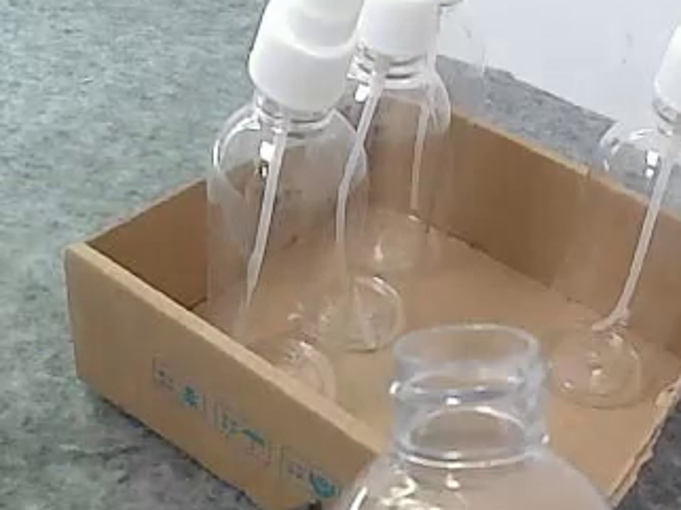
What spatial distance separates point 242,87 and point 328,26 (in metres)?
0.22

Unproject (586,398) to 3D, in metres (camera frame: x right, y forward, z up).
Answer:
(0.081, 0.305, -0.047)

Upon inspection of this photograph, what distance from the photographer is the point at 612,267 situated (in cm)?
32.0

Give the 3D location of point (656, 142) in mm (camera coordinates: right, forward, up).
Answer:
(94, 281, 34)

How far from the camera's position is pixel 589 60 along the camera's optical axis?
48.7 centimetres

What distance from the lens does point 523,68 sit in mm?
507

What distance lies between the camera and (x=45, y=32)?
0.46m

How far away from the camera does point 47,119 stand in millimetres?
405

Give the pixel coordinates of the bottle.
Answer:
(472,472)

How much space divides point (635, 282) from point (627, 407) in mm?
42

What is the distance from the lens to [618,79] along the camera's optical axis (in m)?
0.48

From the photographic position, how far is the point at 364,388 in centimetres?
31.2

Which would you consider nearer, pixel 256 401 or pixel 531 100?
pixel 256 401

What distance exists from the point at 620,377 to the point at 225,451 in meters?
0.14

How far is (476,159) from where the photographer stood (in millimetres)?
360

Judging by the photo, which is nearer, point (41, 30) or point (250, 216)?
point (250, 216)

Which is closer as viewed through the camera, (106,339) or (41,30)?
(106,339)

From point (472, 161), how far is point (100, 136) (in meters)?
0.15

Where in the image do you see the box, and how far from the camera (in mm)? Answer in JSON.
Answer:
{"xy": [189, 375], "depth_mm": 255}
